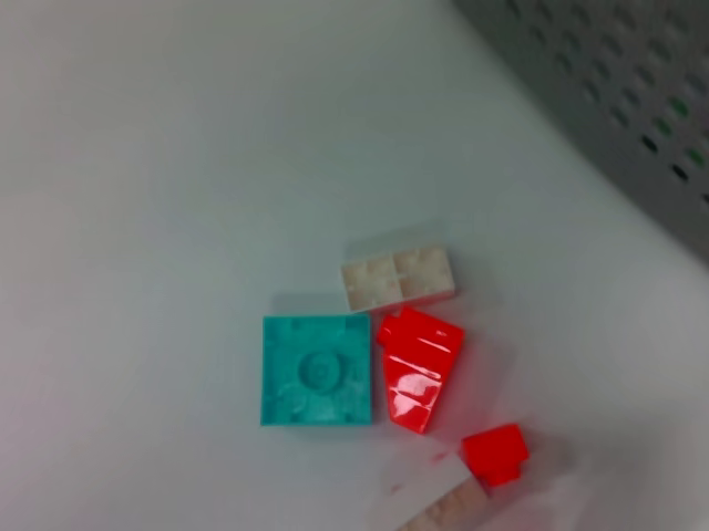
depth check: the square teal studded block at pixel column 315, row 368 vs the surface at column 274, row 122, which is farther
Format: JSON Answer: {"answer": "surface at column 274, row 122"}
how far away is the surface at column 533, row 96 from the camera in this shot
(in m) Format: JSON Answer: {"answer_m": 0.203}
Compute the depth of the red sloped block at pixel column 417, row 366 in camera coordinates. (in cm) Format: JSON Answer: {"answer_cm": 18.8}
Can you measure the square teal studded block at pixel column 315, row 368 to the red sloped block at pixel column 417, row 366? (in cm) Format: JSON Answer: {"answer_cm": 2.9}
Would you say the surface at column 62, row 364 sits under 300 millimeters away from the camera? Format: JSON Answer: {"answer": true}
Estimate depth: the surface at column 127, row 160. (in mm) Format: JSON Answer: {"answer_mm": 224}
